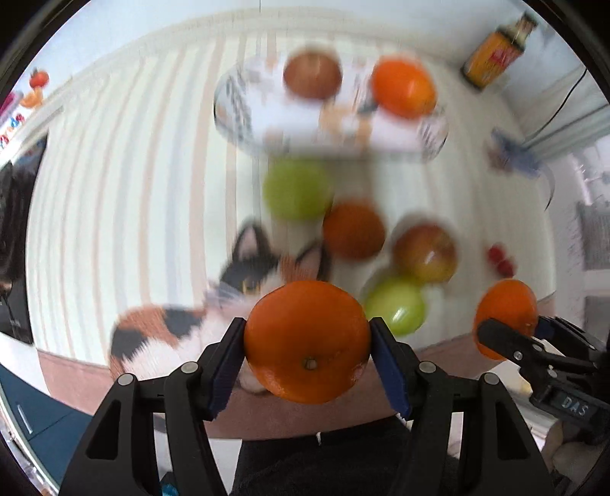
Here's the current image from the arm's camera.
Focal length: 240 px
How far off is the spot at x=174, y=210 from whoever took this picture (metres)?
0.206
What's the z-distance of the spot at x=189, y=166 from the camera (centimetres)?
21.1
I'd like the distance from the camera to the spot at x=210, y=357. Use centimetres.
8.2
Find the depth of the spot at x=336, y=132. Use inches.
8.7
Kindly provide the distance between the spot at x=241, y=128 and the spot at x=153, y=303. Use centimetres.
19.8
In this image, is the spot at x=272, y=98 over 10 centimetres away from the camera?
yep
